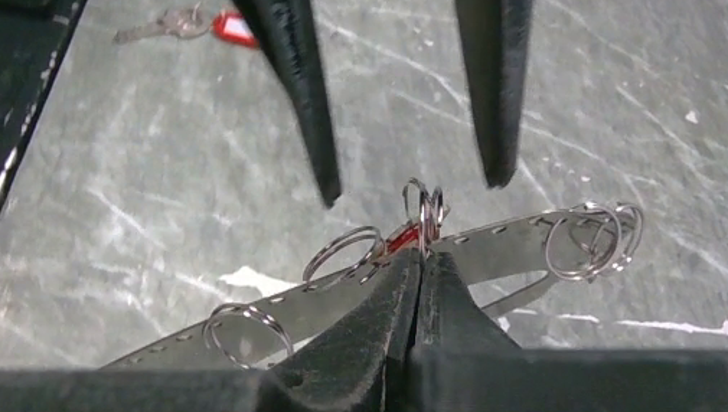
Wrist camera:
Query: In three-dimensional space, how far apart are the table at (209, 25) and the spot at pixel (539, 65)?
1) 370 mm 2) 937 mm 3) 232 mm 4) 588 mm
Result: 3)
Query: In three-dimensional space, how far apart are the spot at pixel (397, 291) and the spot at pixel (237, 265)?
1) 225 mm 2) 346 mm
Result: 1)
Query: In three-dimensional space, how far apart are the spot at pixel (627, 275) and the spot at pixel (464, 35)?
1) 698 mm 2) 287 mm 3) 448 mm
Result: 2)
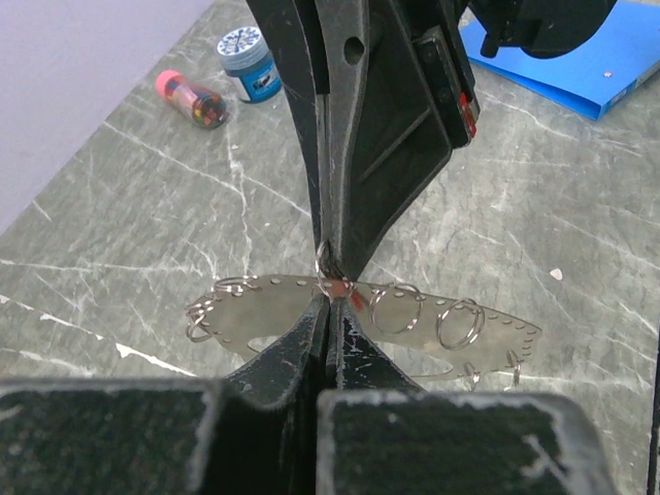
Query: In three-dimensional space, how far apart are the spot at pixel (96, 314) and the spot at pixel (381, 356)?
1) 310 mm 2) 442 mm
Result: 2)
Query: In three-dimensional space, how far apart are the spot at pixel (77, 160) and the spot at pixel (123, 94)?
1) 79 mm 2) 134 mm 3) 46 mm
Result: 2)
Query: In three-dimensional space, how far apart are the spot at pixel (641, 329) and the spot at pixel (173, 182)?
1) 493 mm 2) 972 mm
Result: 1)
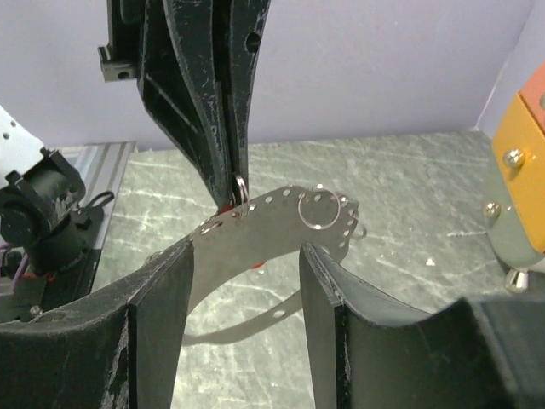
Query: In three-dimensional space, how far apart are the spot at pixel (226, 156) and the spot at pixel (450, 244)?
1) 439 mm 2) 270 mm
Result: 1)
Query: In three-dimensional space, how far apart are the spot at pixel (398, 72) and the spot at pixel (404, 25)?
1) 38 mm 2) 173 mm 3) 81 mm 4) 368 mm
Result: 3)
Query: In three-dimensional space, how far apart are the spot at pixel (318, 195) and the spot at pixel (524, 219)?
1) 329 mm 2) 169 mm
Result: 1)
